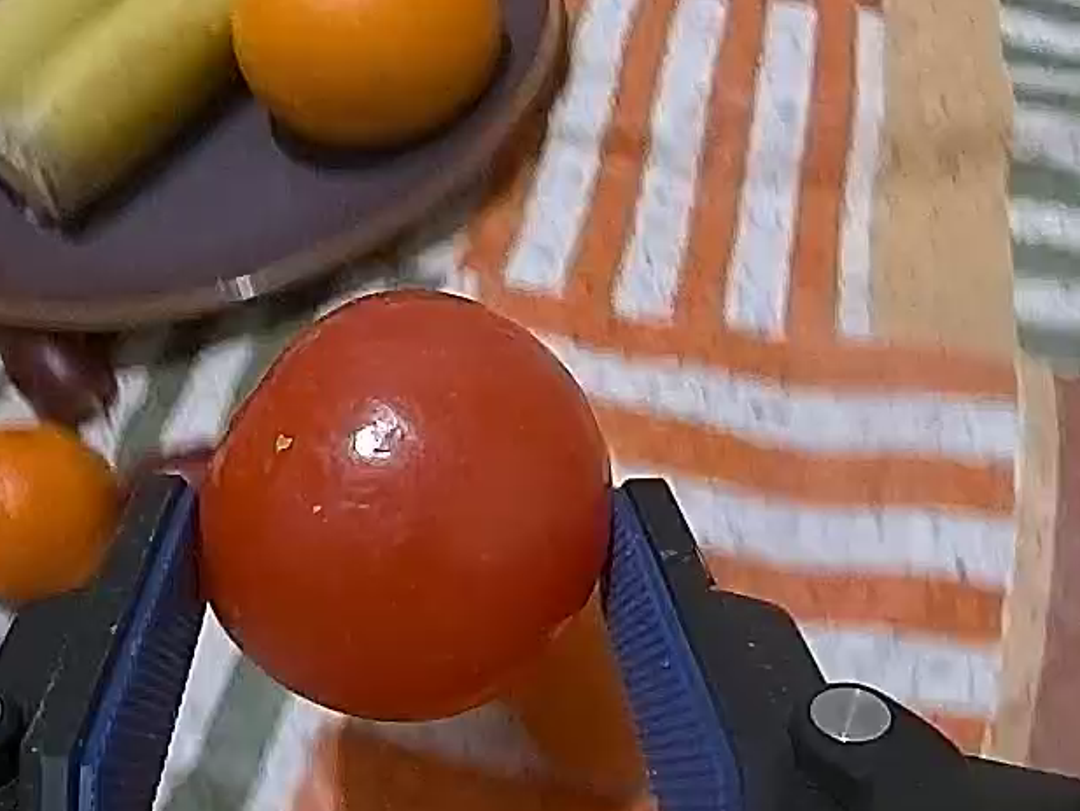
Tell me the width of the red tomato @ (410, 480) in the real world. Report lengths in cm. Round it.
~5 centimetres.
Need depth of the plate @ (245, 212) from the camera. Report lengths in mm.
~258 millimetres.
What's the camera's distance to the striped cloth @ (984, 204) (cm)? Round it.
~23 centimetres.
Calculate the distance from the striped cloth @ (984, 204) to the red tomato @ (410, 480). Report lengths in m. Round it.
~0.19 metres.
